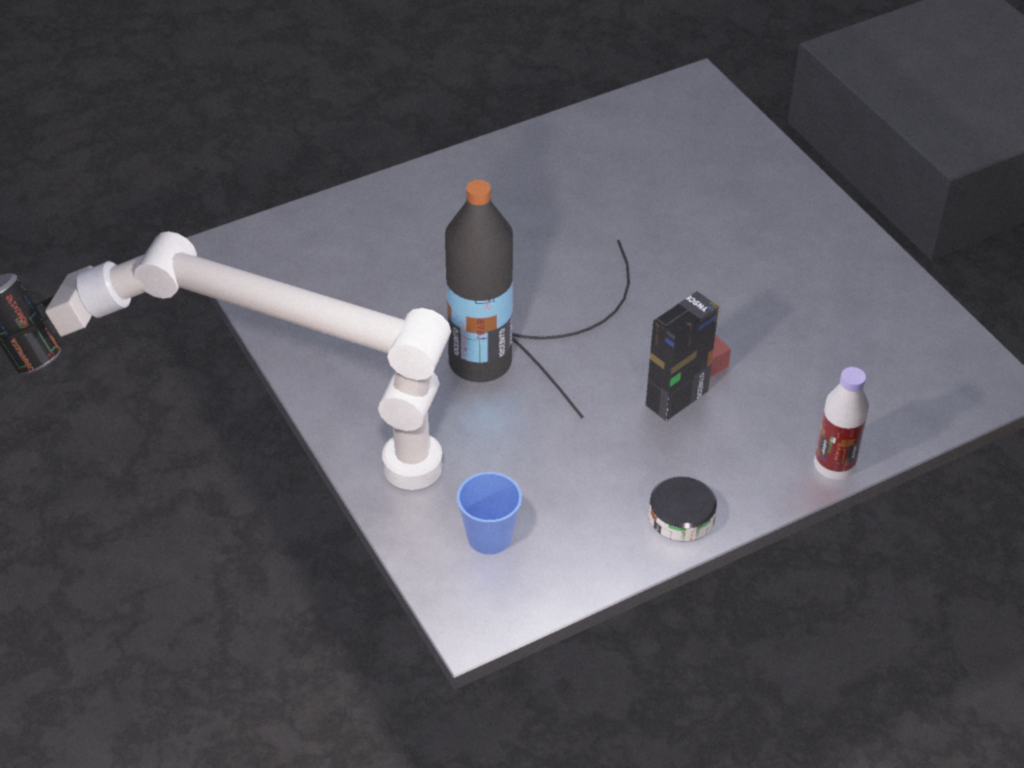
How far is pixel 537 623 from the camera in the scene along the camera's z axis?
2155mm

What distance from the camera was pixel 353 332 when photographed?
215.7 cm

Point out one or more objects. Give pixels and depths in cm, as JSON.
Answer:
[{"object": "bottle", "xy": [842, 426], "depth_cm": 224.0}]

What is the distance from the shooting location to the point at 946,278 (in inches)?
139.72

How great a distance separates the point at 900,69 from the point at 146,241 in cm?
158.4

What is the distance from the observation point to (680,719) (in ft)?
9.337

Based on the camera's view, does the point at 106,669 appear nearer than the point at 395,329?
No

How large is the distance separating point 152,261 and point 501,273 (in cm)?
44.5

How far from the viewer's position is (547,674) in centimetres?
290.3

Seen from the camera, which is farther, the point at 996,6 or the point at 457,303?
the point at 996,6

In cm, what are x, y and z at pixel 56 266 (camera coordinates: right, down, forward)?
(-91.1, -23.5, 355.6)

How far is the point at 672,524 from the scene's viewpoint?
7.283ft

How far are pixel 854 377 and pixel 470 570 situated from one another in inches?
21.03

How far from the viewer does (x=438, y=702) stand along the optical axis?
9.399 feet

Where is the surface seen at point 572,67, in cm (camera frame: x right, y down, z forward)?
(13.7, -71.5, 401.2)

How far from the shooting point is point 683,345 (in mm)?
2291

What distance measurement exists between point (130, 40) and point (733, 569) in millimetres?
1958
